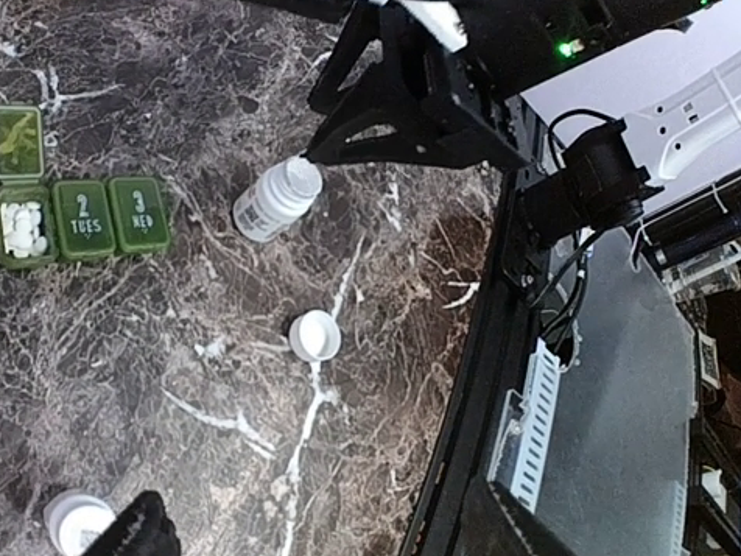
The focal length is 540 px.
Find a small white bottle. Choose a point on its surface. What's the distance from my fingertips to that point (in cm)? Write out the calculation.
Where the fingertips would meet: at (323, 514), depth ≈ 9.2 cm
Small white bottle: at (284, 193), depth ≈ 29.1 cm
Ahead = object depth − fingertip depth = 29.1 − 9.2 = 19.9 cm
Right of the fingertips ≈ -1.7 cm
Down from the fingertips ≈ -7.4 cm
Straight-line distance = √(ahead² + right² + down²) = √(19.9² + (-1.7)² + (-7.4)²) = 21.3 cm
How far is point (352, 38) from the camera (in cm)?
24.1
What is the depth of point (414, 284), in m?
0.393
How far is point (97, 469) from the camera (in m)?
0.221
